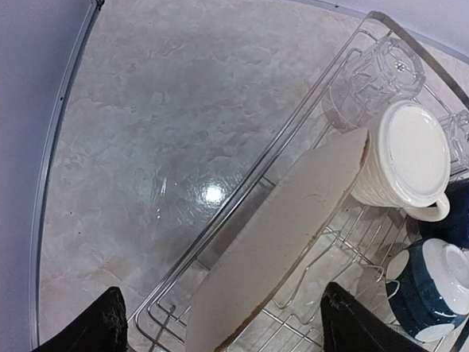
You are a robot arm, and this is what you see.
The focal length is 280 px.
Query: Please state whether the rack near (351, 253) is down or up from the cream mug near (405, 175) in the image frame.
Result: Down
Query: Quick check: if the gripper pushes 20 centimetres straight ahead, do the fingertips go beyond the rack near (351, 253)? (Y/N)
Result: Y
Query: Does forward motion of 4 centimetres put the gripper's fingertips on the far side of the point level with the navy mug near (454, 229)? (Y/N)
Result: N
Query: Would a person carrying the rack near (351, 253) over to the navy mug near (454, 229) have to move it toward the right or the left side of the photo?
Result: Right
